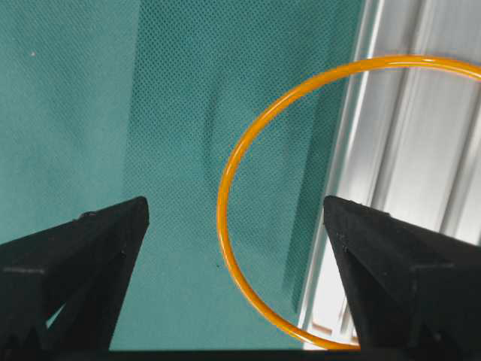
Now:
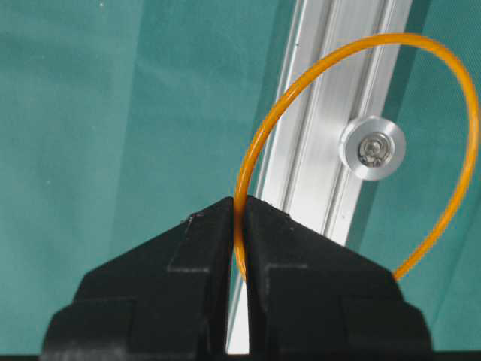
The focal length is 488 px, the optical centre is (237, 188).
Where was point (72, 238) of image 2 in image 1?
[73, 152]
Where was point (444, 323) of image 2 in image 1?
out of view
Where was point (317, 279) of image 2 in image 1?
on the gripper
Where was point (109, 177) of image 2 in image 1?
[125, 55]
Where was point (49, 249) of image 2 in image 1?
[41, 170]
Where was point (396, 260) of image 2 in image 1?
out of view
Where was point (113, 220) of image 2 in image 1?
[131, 125]
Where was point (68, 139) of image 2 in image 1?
out of view
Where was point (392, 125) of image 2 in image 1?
out of view
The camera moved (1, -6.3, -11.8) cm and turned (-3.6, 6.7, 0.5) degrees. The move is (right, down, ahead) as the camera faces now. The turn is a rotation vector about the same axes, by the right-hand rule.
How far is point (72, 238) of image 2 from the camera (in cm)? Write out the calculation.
In image 1: (73, 152)
Lens distortion: small
Without the rotation = (73, 152) rotated by (3.6, -6.7, -0.5) degrees = (5, 120)
Shift in y = 120 - 238 = -118 px
Pixels from centre = 120 - 188 = -68 px
Depth = (focal length · move down - pixels from centre · move ahead) / shift = (488 · (-6.3) - (-68) · (-11.8)) / (-118) = (-3074.4 - 802.4) / (-118) = -3876.8 / (-118) = 32.9 cm
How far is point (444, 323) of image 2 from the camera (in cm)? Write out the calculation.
In image 1: out of view, so can't triangulate
Estimated depth ≈ 37.4 cm
